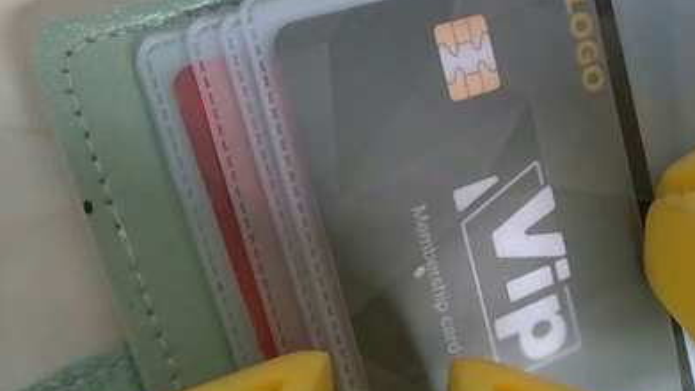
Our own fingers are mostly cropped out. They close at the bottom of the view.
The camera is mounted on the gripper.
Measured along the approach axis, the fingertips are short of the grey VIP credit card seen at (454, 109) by 2.2 cm.
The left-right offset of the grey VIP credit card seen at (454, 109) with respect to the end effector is 0.9 cm right.
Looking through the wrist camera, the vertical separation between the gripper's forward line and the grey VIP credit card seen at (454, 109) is 3.2 cm up.
